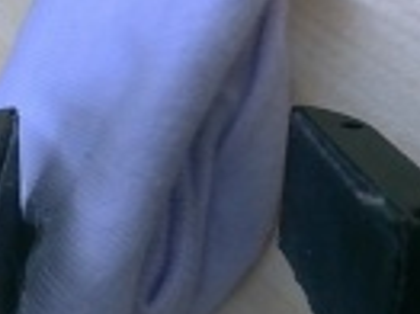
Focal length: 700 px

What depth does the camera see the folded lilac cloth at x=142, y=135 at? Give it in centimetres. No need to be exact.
I'd say 10 cm.
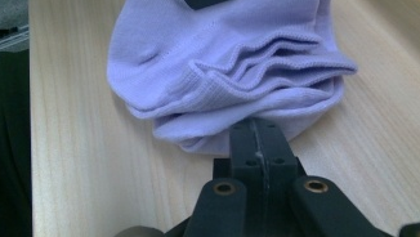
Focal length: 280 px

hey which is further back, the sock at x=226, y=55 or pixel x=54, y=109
The farther one is pixel x=54, y=109.
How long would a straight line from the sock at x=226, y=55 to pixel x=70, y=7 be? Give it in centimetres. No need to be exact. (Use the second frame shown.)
~13 cm
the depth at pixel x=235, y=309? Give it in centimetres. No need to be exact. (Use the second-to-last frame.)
Looks like 12 cm.
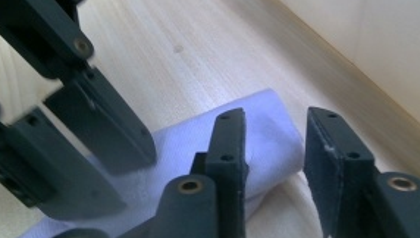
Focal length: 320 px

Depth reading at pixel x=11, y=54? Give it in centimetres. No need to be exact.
Approximately 22 cm.
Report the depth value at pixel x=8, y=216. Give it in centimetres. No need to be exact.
15 cm.
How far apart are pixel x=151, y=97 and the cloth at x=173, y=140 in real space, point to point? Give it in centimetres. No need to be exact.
Estimated: 7 cm.
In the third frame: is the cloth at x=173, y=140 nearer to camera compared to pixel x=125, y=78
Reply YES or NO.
YES
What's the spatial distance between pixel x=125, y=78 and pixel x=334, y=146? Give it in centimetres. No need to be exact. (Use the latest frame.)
That's roughly 14 cm.
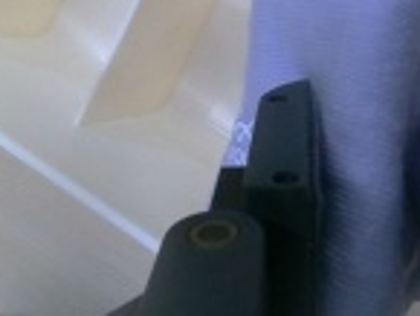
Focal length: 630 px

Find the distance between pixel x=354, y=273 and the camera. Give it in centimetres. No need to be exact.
About 9 cm.
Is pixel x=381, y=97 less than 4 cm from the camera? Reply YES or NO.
NO
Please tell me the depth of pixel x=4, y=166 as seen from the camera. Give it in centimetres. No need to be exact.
I'd estimate 27 cm.
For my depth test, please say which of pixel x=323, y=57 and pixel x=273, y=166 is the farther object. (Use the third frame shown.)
Looks like pixel x=323, y=57.
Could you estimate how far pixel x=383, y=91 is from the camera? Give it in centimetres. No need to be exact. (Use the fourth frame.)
It's roughly 9 cm from the lens.
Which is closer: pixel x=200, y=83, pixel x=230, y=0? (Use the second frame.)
It looks like pixel x=200, y=83 is nearer.
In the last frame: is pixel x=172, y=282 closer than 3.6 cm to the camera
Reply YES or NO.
NO
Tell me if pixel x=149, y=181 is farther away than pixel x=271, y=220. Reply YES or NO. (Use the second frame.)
YES
